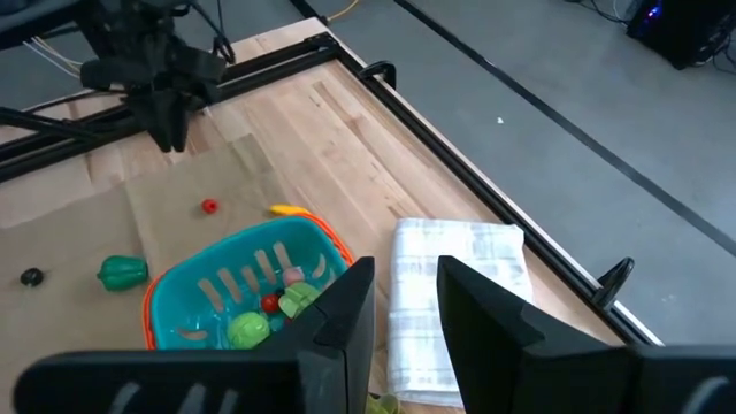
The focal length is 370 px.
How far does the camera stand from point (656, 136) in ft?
6.924

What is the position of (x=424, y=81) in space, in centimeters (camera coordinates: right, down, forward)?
(31.0, -79.4, 236.3)

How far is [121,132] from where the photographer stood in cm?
70.6

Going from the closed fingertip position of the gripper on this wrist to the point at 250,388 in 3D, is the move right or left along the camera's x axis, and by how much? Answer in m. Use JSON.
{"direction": "left", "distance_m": 0.023}

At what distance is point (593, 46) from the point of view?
2627 mm

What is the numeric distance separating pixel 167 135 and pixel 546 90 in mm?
2359

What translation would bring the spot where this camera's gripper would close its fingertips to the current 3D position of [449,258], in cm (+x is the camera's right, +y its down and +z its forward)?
(1.0, -0.4, -0.3)

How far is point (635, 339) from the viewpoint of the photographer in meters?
0.502

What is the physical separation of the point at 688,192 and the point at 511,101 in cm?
102.1

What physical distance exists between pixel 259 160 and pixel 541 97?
210.4 cm

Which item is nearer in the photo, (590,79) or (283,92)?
(283,92)

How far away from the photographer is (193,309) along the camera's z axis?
49.0 centimetres

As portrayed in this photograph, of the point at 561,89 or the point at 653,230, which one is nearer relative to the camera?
the point at 653,230

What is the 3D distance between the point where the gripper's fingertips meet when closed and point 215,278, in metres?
0.456

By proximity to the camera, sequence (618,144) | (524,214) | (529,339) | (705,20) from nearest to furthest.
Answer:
(529,339) → (524,214) → (618,144) → (705,20)

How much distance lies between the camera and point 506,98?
2.275 meters

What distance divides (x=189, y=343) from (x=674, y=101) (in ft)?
9.433

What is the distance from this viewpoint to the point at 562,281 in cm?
55.4

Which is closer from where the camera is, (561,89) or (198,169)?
(198,169)

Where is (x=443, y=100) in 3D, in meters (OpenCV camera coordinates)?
(0.406, -0.639, 2.253)

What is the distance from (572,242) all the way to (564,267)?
1.294 meters

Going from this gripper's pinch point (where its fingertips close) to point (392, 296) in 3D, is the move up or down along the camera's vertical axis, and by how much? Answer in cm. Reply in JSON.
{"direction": "down", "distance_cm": 10.5}

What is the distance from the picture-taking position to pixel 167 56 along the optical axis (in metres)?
0.450

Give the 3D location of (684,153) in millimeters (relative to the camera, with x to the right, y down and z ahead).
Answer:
(1693, -293, 2036)

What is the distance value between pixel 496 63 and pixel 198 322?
98.23 inches

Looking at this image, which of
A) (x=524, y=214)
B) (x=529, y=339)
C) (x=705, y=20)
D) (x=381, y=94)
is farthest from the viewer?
(x=705, y=20)

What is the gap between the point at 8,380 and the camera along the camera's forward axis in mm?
464
